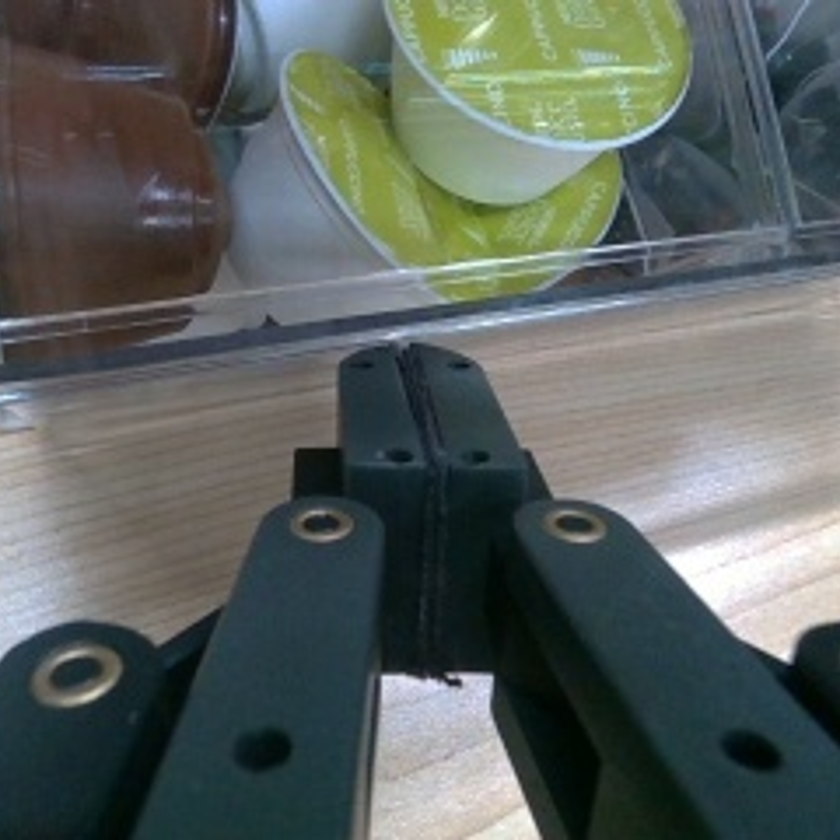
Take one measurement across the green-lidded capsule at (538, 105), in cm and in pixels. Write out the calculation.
Real size ≈ 4.5 cm
Endpoints: (393, 105), (673, 105)
Size in the image = 673 − 393 = 280 px
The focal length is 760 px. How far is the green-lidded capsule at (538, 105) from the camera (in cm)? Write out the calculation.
Distance = focal length × real size ÷ size in the image = 760 × 4.5 ÷ 280 = 12.2 cm
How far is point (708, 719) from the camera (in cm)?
5.3
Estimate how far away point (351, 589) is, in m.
0.07
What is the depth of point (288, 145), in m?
0.11
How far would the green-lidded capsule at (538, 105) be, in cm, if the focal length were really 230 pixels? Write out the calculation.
Distance = focal length × real size ÷ size in the image = 230 × 4.5 ÷ 280 = 3.7 cm
